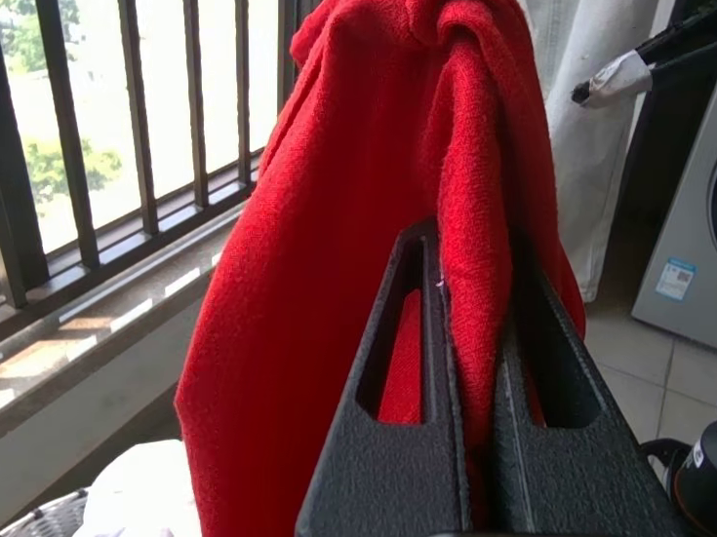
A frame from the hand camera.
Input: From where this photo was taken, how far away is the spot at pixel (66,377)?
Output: The z-distance from the camera to the spot at pixel (66,377) is 0.925 m.
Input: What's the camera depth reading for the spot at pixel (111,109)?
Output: The estimated depth of the spot at pixel (111,109) from the camera is 1.010 m.
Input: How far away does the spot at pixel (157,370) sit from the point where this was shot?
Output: Along the camera's viewing axis, the spot at pixel (157,370) is 1.123 m out.
